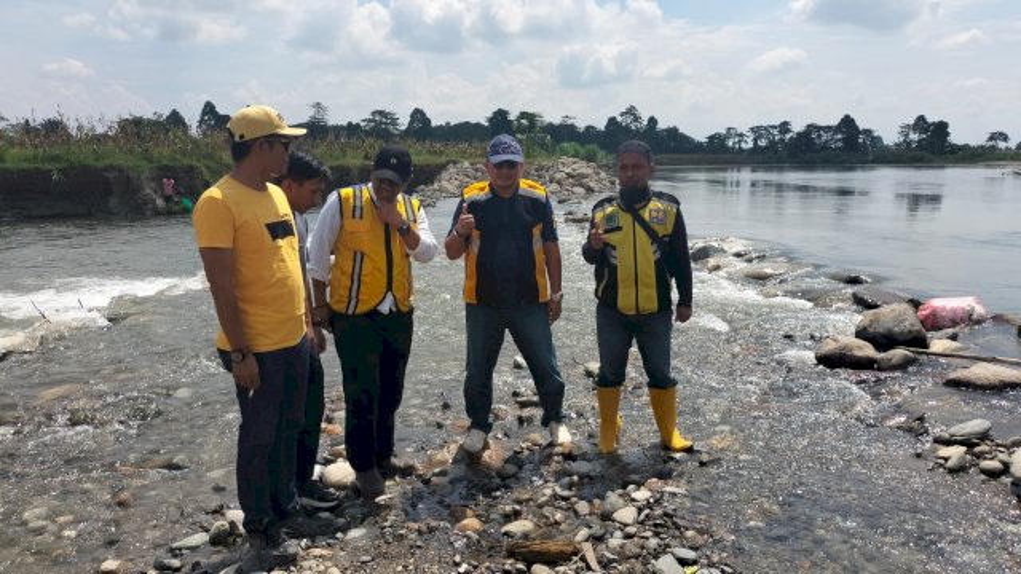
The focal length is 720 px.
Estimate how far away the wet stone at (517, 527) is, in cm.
480.9
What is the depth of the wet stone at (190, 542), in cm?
472.7
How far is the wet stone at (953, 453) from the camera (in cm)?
607.0
